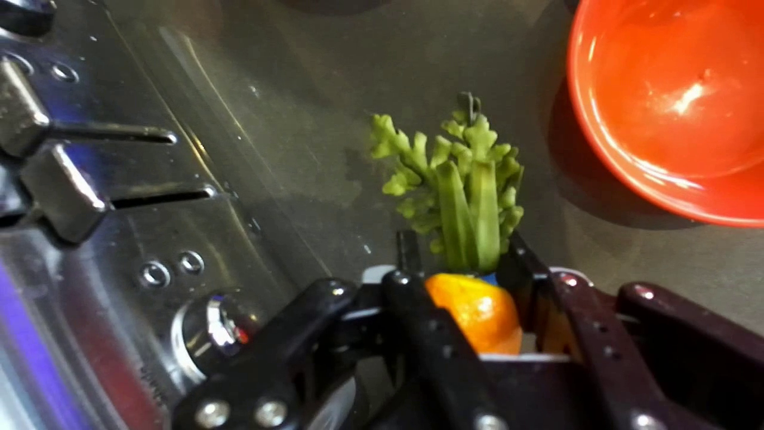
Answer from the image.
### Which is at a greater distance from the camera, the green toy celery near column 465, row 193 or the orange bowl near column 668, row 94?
The orange bowl

